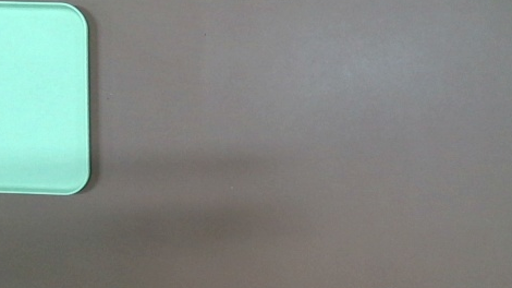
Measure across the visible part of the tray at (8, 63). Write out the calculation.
Physical span ≈ 26.7 cm
Opposite edges: (8, 2), (8, 192)
Span in pixels = 192 - 2 = 190 px
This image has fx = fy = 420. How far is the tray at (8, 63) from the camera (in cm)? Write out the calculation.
Depth = focal length * physical span / span in pixels = 420 * 26.7 / 190 = 59.0 cm
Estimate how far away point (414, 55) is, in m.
0.573
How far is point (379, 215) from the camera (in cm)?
59.8
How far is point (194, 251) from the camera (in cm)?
61.1
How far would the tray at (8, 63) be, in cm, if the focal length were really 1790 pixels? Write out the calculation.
Depth = focal length * physical span / span in pixels = 1790 * 26.7 / 190 = 251.5 cm
